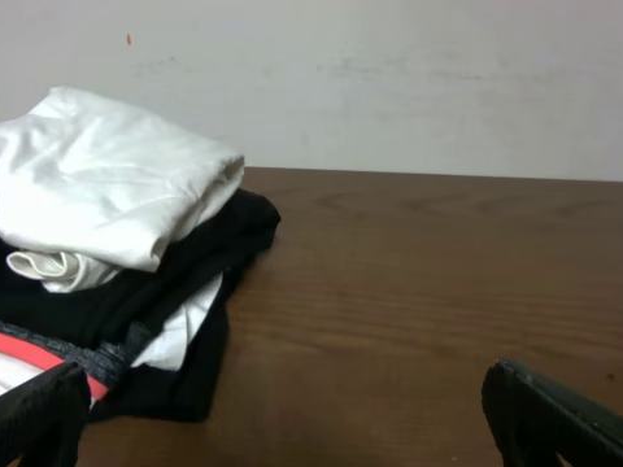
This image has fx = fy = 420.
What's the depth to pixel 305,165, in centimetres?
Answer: 61.7 centimetres
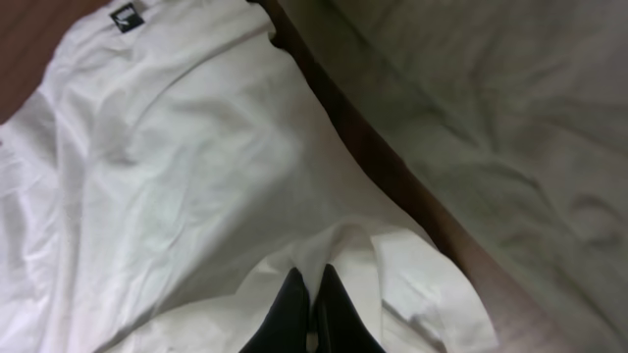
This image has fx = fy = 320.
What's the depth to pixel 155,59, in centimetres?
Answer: 19.4 centimetres
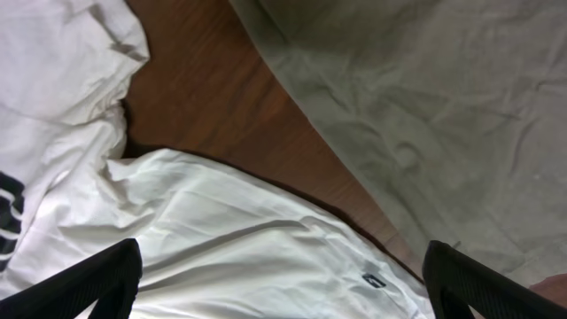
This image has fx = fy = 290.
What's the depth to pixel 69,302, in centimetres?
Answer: 6.5 centimetres
